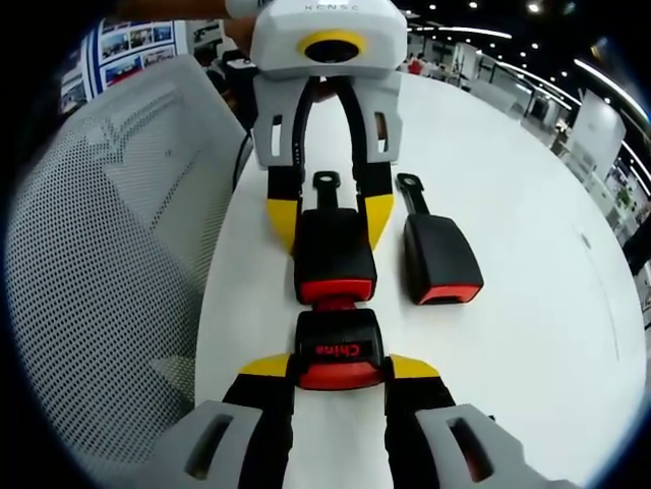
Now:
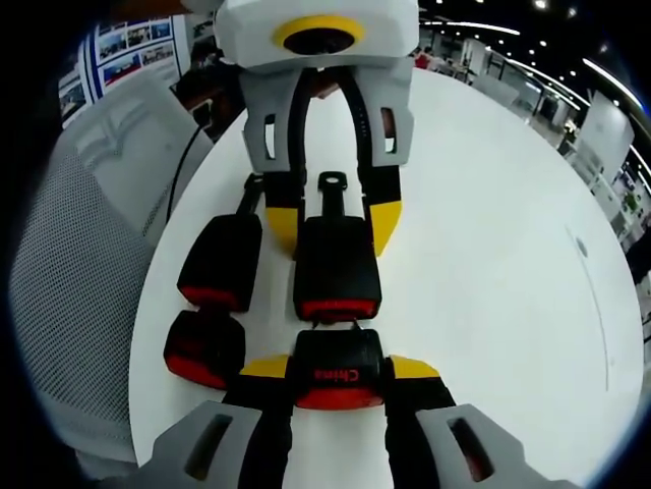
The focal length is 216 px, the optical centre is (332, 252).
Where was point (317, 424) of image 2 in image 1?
hidden
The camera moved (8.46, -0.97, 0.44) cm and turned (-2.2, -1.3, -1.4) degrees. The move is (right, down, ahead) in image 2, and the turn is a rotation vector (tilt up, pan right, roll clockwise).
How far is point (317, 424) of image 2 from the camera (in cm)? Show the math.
In image 1: hidden, so can't triangulate
Estimated depth ≈ 10.8 cm
